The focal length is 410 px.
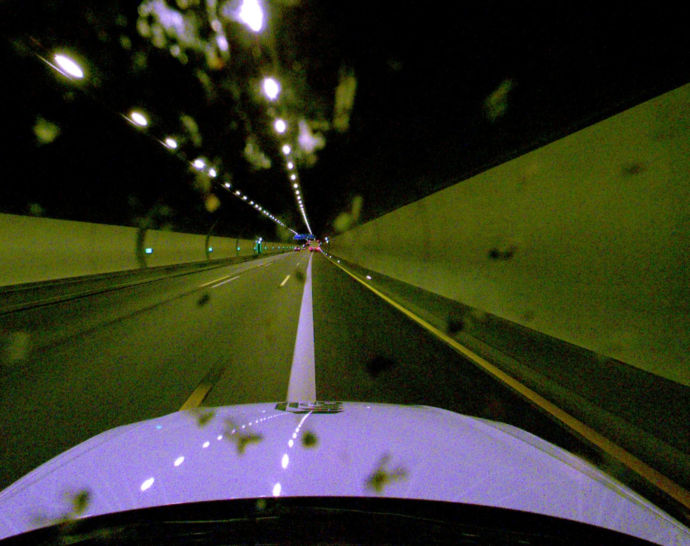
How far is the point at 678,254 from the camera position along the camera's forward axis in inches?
190

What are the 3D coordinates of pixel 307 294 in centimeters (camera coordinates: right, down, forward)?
(-129, 66, 1333)

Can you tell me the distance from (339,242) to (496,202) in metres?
52.0

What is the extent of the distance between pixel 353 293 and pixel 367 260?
14.5 metres

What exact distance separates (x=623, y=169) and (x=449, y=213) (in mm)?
6467

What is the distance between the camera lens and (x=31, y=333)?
7.32 metres

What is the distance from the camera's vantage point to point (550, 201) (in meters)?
7.10

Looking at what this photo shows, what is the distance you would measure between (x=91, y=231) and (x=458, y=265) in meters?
21.1

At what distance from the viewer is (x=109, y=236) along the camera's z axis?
81.3ft

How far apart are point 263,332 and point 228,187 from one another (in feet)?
111

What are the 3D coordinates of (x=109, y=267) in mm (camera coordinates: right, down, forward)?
(-14919, -373, 24778)

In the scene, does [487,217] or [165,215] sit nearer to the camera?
[487,217]

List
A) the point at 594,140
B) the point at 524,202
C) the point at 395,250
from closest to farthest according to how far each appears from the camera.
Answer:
the point at 594,140 < the point at 524,202 < the point at 395,250

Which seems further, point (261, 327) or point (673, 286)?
point (261, 327)

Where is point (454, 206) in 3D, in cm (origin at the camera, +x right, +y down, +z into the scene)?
(286, -179, 1143)

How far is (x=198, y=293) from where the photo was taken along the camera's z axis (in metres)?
13.8

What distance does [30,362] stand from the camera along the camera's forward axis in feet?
17.5

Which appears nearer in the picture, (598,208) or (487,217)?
(598,208)

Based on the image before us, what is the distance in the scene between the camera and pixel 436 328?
797 cm

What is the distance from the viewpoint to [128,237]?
2750 cm

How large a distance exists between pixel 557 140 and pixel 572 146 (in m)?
0.31

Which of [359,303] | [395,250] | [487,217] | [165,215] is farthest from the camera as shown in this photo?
[165,215]

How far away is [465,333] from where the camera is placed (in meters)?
7.03
